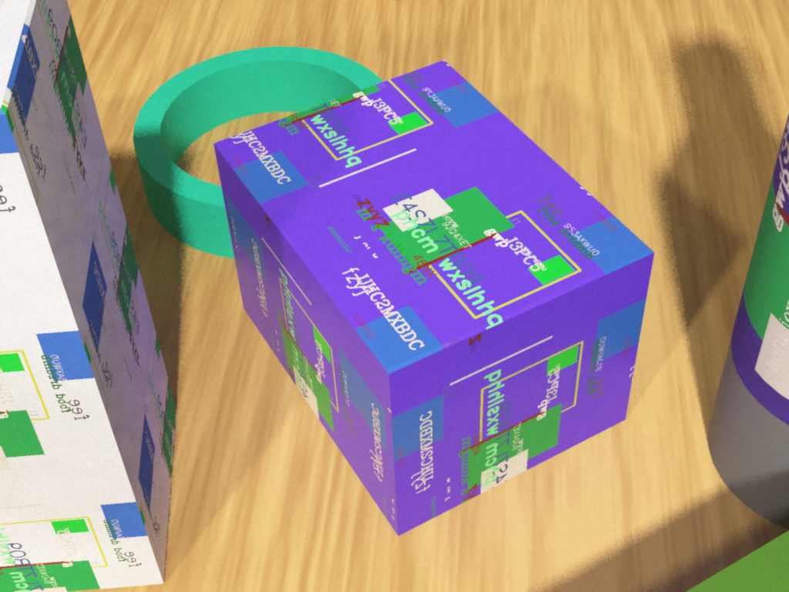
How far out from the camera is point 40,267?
22.6 centimetres

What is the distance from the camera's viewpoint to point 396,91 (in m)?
0.35

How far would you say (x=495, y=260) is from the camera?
0.965ft

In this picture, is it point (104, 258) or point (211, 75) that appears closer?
point (104, 258)

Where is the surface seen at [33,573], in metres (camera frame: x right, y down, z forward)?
(-0.094, 0.072, 0.302)

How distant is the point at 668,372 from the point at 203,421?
0.14 meters

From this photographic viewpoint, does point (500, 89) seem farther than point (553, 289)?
Yes

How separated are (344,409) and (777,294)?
4.64 inches

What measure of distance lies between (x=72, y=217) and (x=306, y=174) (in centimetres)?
9.2

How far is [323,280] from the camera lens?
0.954 feet

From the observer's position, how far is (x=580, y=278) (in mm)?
288

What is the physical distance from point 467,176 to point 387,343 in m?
0.07

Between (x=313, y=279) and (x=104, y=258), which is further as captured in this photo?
(x=313, y=279)

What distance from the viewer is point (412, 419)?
286 millimetres

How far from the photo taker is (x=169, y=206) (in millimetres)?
397

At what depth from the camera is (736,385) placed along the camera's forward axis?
0.31m

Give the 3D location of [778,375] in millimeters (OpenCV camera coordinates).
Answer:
(95, 20, 286)
